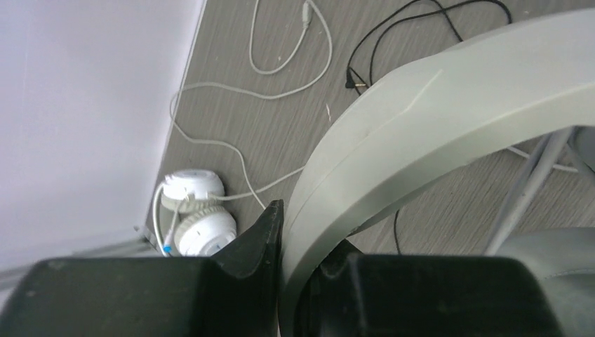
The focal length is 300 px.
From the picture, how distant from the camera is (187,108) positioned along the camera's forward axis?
23.69 inches

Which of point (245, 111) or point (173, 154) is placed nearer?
point (245, 111)

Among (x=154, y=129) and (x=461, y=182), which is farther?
(x=154, y=129)

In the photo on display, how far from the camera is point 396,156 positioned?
0.067 metres

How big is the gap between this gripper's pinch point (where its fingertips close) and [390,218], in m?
0.267

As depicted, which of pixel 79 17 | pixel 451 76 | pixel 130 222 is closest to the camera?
pixel 451 76

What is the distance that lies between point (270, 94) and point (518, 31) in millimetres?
430

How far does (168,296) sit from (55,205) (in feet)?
2.279

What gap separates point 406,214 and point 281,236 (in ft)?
0.994

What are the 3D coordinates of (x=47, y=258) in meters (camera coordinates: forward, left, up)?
(0.595, 0.497, -0.174)

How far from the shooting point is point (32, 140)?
48.6 cm

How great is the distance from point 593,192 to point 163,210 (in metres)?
0.628

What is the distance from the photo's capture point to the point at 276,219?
11.2cm

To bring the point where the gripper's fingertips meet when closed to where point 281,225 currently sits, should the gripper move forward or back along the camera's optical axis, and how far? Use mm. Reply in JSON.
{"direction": "back", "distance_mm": 38}

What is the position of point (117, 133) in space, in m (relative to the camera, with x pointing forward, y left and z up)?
(0.585, 0.349, 0.073)

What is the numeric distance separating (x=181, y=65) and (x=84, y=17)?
17.7 cm

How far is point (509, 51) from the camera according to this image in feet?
0.222

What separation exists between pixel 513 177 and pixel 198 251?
42.5 cm

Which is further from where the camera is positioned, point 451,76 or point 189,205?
point 189,205

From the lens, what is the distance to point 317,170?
8.8cm

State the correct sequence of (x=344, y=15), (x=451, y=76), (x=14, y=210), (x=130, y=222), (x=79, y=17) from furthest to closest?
(x=130, y=222) > (x=14, y=210) > (x=79, y=17) > (x=344, y=15) > (x=451, y=76)

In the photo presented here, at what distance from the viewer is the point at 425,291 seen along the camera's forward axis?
0.031 metres

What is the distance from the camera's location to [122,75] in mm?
539

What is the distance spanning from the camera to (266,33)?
480 millimetres

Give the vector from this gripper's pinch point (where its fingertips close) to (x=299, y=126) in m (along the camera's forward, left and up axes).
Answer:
(0.303, -0.006, 0.084)

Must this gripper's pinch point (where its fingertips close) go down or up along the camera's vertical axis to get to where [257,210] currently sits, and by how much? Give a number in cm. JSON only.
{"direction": "down", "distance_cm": 5.0}

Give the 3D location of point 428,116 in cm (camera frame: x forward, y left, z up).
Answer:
(6.7, -2.9, 1.2)
